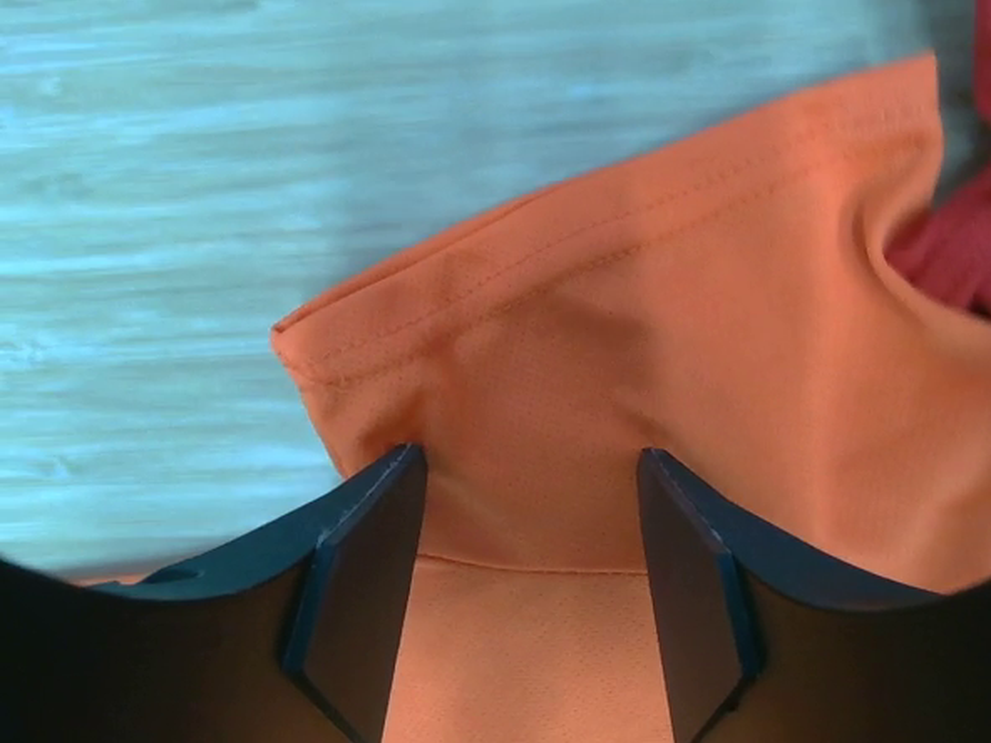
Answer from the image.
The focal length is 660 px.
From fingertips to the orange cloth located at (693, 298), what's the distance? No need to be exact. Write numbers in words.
five centimetres
